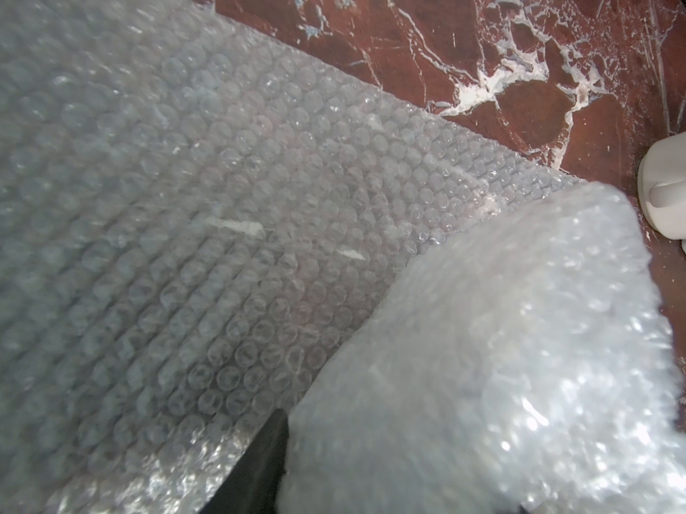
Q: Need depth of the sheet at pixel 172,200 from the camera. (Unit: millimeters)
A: About 120 millimeters.
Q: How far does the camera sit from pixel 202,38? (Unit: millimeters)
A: Pixel 202,38 sits about 127 millimeters away.
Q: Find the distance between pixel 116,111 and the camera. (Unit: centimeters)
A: It's 11.5 centimeters away.
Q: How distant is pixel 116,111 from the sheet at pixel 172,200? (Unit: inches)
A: I'd say 1.4 inches.
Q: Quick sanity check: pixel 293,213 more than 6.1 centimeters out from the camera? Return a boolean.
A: True
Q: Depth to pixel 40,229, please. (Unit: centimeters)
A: It's roughly 10.5 centimeters from the lens.
